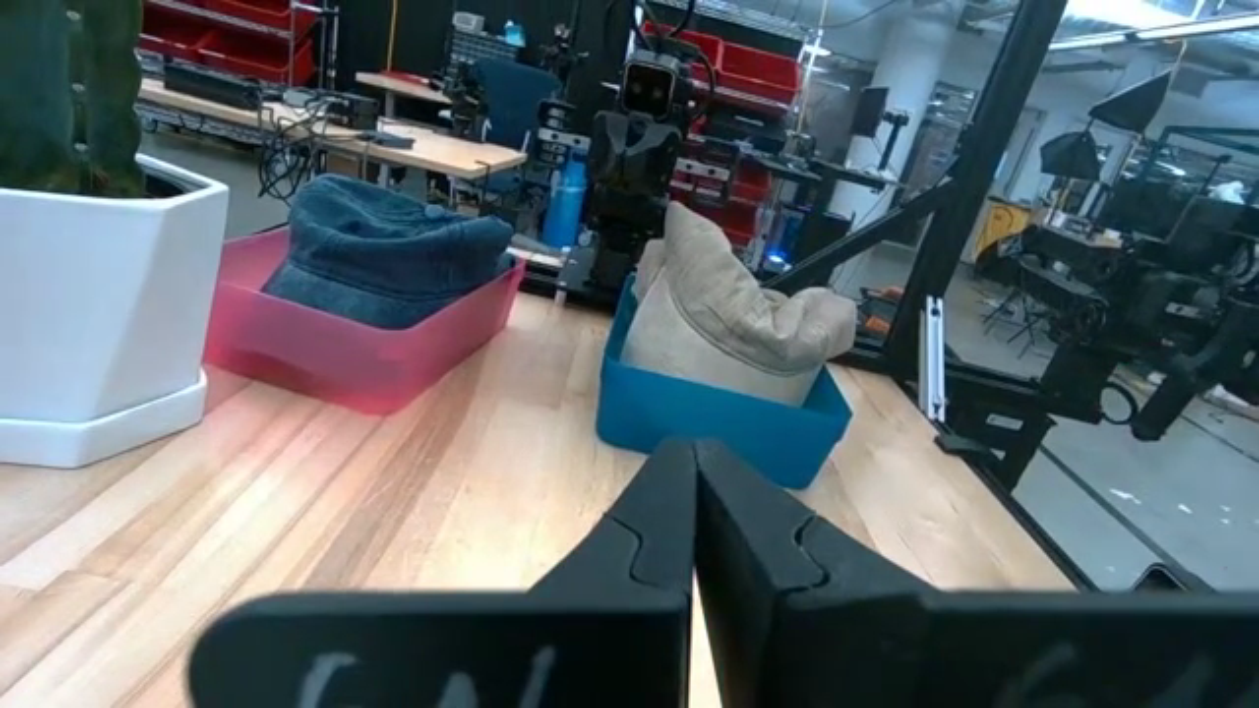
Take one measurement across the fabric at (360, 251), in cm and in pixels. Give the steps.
Physical span ≈ 14.6 cm
Edge pixels: (291, 232), (479, 285)
Span in pixels = √((479 − 291)² + (285 − 232)²) = 195 px
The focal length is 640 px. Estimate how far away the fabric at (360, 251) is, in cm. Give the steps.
Distance = focal length × physical span ÷ span in pixels = 640 × 14.6 ÷ 195 = 47.9 cm
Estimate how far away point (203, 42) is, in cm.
453.3
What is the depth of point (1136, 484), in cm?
301.8
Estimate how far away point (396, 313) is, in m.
0.479
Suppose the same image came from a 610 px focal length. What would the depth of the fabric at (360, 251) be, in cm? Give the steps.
Distance = focal length × physical span ÷ span in pixels = 610 × 14.6 ÷ 195 = 45.7 cm
